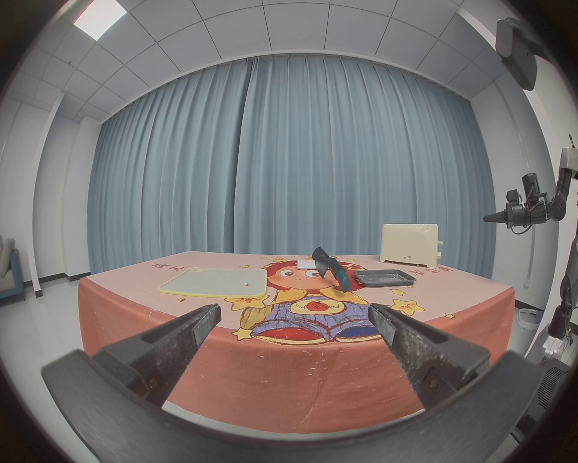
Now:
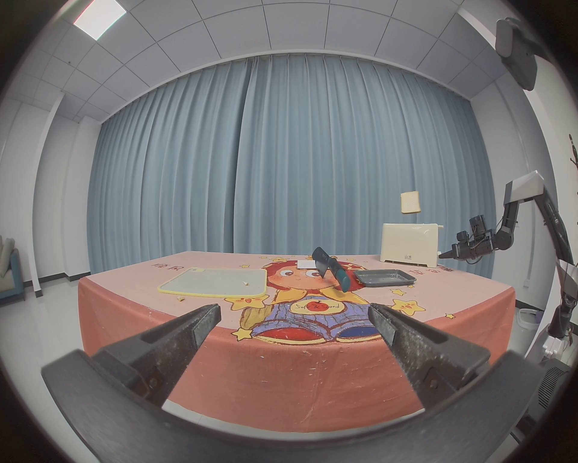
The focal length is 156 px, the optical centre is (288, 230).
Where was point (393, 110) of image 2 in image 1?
[393, 111]
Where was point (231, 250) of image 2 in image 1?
[231, 251]
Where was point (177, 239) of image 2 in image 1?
[177, 240]
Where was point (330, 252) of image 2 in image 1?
[330, 252]
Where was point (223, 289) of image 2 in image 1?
[223, 289]
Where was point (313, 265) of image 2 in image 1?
[313, 265]
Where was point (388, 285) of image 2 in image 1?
[388, 285]
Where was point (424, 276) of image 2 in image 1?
[423, 277]
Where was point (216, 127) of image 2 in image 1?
[216, 128]
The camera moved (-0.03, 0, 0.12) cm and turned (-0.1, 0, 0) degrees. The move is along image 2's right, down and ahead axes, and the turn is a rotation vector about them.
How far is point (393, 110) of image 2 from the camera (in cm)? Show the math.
Same point in image 1: (393, 111)
Lens distortion: too large to triangulate
Depth by eye ≈ 111.6 cm
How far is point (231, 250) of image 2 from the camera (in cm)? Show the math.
Same point in image 1: (231, 251)
Lens distortion: small
With the camera's turn undone = (231, 251) rotated by (0.1, 0, 0) degrees = (231, 251)
Parallax in y = 251 - 250 = 1 px, too small to triangulate
Depth by eye ≈ 125.5 cm
